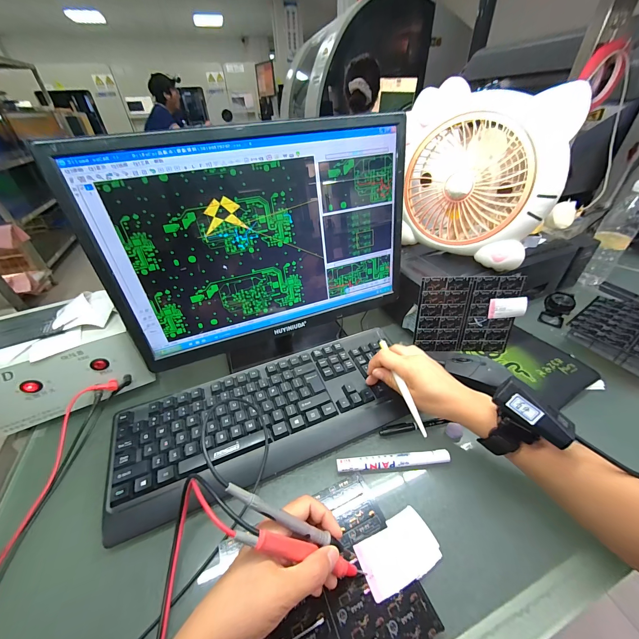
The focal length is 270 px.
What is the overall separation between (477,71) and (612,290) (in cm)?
184.1

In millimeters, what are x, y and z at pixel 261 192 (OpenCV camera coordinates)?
(-77, -169, 363)

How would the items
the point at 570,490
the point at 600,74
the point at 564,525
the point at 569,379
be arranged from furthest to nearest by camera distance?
the point at 600,74, the point at 569,379, the point at 564,525, the point at 570,490

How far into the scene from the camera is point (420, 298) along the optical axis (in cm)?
46.9

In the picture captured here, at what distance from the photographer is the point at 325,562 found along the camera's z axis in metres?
0.233

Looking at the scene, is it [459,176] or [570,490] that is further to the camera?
[459,176]

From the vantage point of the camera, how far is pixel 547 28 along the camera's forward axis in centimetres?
149.1

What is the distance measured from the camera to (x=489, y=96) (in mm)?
402

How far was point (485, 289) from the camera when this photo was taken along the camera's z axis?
1.504ft

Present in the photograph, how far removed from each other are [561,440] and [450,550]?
158mm

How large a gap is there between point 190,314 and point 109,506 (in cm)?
24.2

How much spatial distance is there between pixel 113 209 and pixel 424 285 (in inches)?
17.45

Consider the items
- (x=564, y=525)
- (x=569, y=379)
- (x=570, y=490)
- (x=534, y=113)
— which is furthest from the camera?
(x=569, y=379)

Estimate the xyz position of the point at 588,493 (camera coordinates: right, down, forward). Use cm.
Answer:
(25.9, 16.8, 26.4)

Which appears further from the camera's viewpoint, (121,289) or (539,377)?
(539,377)

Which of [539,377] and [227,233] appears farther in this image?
[539,377]

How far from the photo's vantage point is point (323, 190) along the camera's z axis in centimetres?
39.1

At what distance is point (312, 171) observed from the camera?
1.229 ft

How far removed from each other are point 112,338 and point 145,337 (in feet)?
0.200

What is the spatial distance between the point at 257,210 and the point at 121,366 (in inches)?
12.61

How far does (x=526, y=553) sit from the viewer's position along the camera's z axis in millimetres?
287

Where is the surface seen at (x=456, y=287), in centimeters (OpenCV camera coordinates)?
(22.9, -5.3, 45.9)

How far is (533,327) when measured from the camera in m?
0.585
